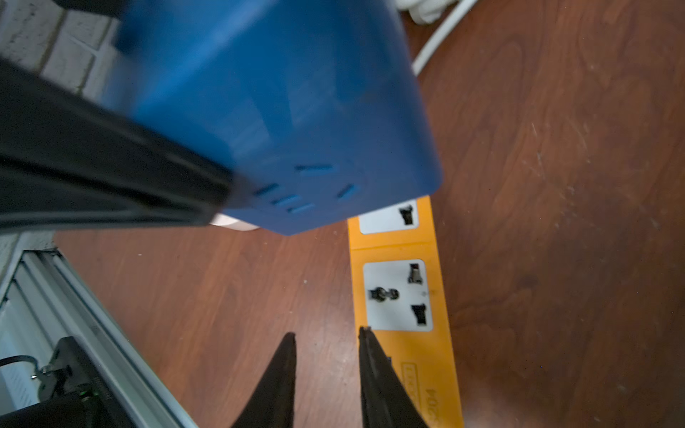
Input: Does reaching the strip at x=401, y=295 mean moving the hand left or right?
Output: Right
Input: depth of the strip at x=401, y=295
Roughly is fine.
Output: Around 12 cm
